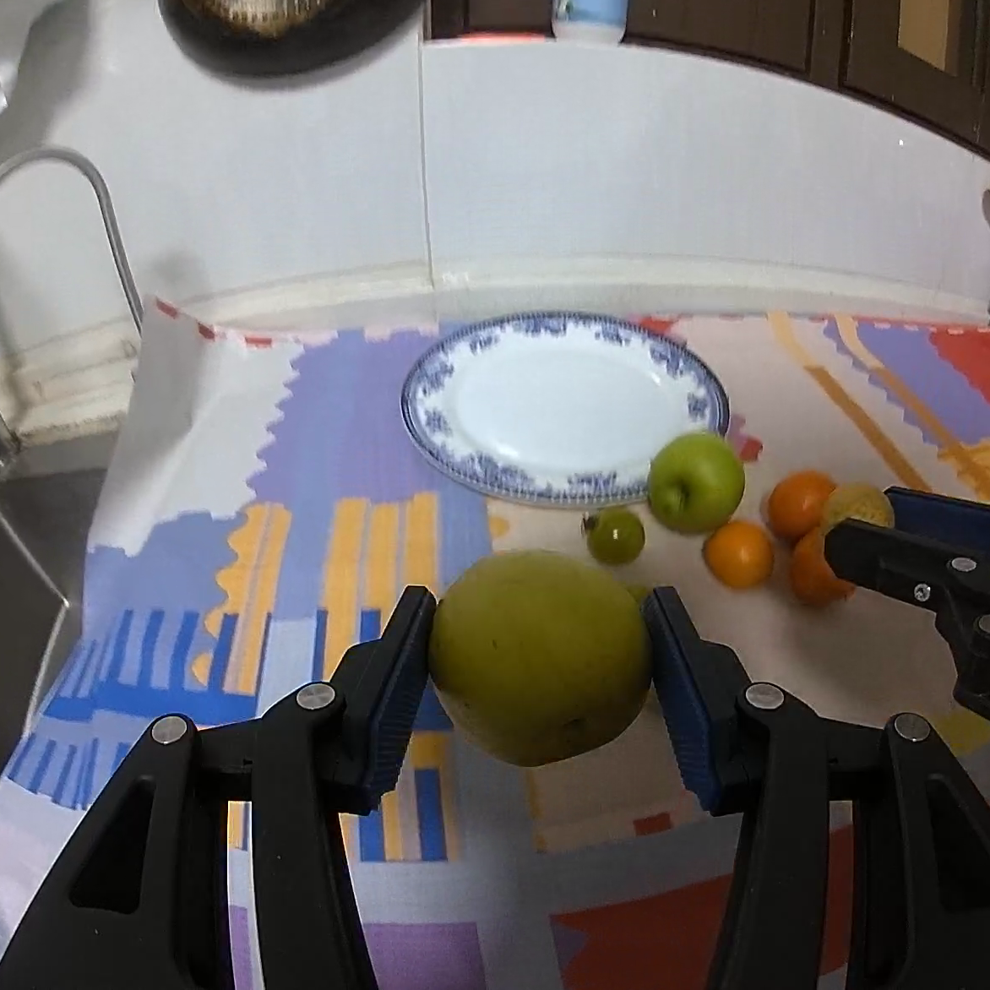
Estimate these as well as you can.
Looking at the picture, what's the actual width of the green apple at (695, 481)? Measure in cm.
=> Maybe 5.2 cm.
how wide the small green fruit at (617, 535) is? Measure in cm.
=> I'd say 2.9 cm.
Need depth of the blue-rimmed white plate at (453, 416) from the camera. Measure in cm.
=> It's 33.1 cm away.
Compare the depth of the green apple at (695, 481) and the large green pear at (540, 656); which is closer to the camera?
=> The large green pear sits closer.
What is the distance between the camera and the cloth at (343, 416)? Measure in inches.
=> Roughly 13.4 in.
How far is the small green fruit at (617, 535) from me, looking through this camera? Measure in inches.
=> Depth: 9.5 in.
